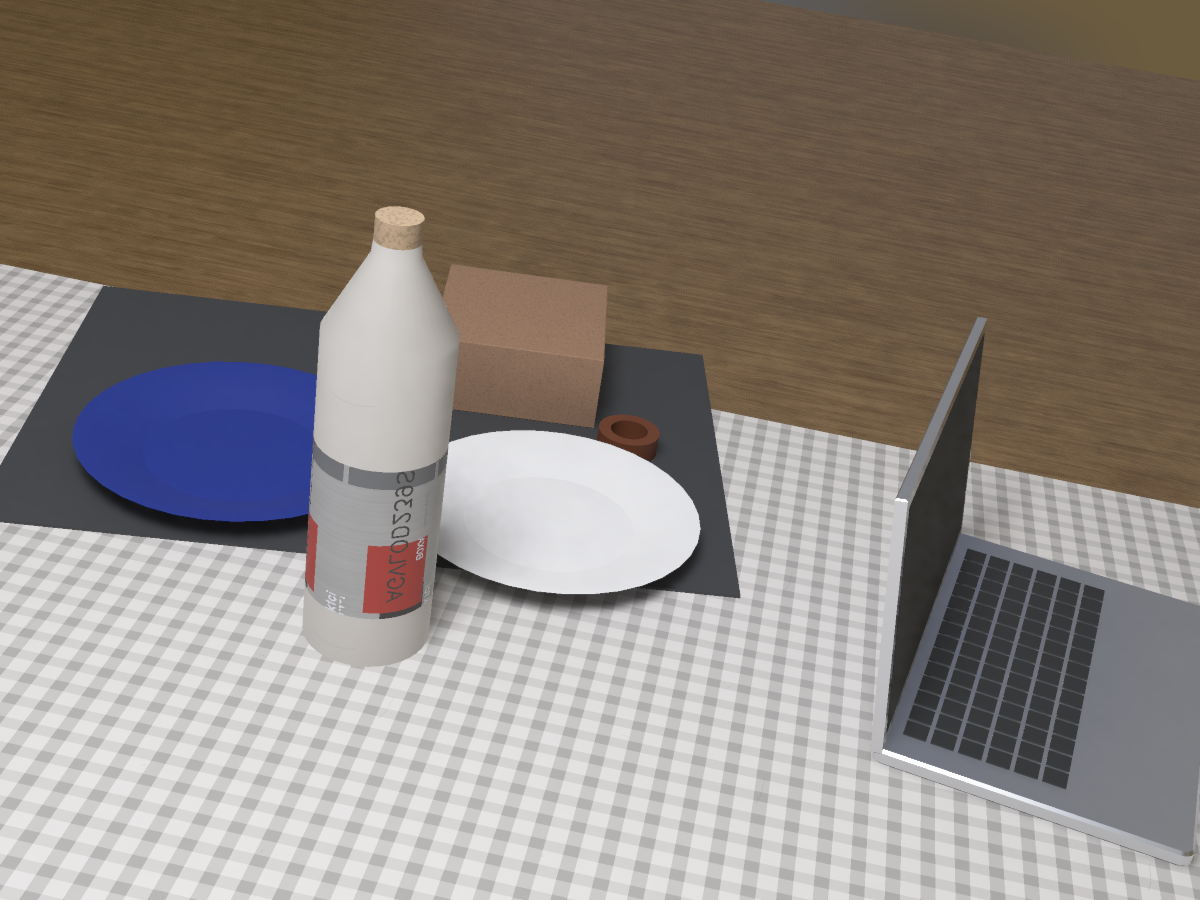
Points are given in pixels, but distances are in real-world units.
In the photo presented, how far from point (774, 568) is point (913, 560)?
0.223m

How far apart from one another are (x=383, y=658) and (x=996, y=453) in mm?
2080

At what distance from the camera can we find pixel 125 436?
1.321 m

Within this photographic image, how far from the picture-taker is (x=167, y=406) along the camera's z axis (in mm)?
1371

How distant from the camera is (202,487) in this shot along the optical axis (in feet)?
4.205

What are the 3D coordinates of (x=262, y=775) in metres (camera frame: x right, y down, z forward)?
(-0.208, 0.200, 1.025)

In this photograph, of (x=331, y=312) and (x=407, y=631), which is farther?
(x=407, y=631)

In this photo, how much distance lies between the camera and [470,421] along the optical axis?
143.6cm

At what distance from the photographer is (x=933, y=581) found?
122.8 centimetres

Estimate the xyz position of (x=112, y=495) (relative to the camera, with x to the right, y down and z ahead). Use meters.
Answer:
(-0.369, 0.034, 1.262)

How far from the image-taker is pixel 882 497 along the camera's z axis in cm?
142.4

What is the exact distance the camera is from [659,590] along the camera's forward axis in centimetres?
125.7

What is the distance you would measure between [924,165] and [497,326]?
122.56 inches

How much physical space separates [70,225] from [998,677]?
8.459 feet

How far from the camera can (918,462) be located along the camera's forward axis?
1.068 metres

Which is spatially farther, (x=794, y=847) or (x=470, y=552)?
(x=470, y=552)

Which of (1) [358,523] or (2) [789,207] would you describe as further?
(2) [789,207]
